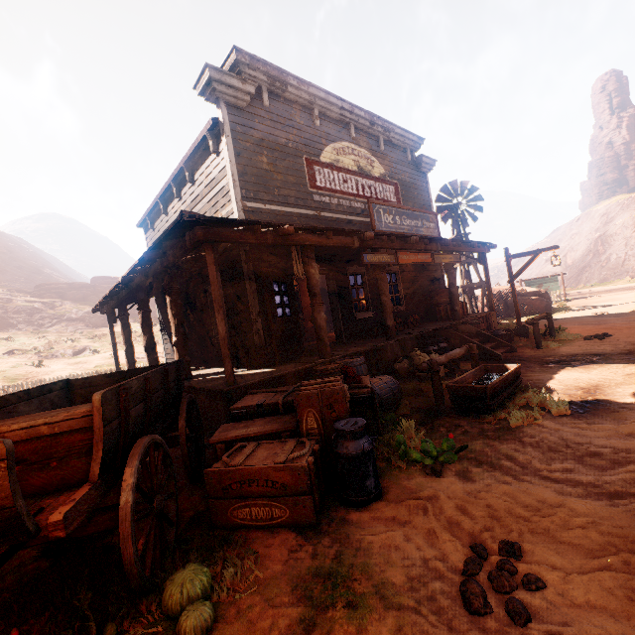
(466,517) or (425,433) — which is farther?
(425,433)

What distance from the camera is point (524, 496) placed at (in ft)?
9.53

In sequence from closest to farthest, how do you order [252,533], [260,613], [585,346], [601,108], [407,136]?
[260,613] < [252,533] < [585,346] < [407,136] < [601,108]

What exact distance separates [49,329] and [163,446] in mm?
43316

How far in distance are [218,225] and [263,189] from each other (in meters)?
3.28

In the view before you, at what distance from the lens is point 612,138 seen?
218ft

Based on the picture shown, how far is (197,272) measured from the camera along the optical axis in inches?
398

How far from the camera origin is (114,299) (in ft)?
33.2

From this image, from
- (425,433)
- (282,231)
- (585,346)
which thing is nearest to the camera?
(425,433)

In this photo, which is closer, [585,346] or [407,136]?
[585,346]

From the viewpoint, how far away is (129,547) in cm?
213

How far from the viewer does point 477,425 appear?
4598 millimetres

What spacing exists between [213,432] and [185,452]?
1995mm

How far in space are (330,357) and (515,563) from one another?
4.80m

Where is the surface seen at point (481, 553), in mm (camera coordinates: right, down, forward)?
(1201, 1724, 2322)

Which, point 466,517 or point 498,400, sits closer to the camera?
point 466,517

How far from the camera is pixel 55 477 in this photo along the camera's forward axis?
231 cm

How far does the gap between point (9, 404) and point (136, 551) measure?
2541 mm

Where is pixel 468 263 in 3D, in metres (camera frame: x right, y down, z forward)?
(9.05, -3.24, 19.00)

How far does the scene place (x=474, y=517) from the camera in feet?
8.96

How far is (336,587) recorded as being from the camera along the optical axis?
2.25m

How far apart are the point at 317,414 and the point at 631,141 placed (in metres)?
95.9

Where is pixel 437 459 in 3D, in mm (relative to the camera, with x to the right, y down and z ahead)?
(1327, 1580, 3523)
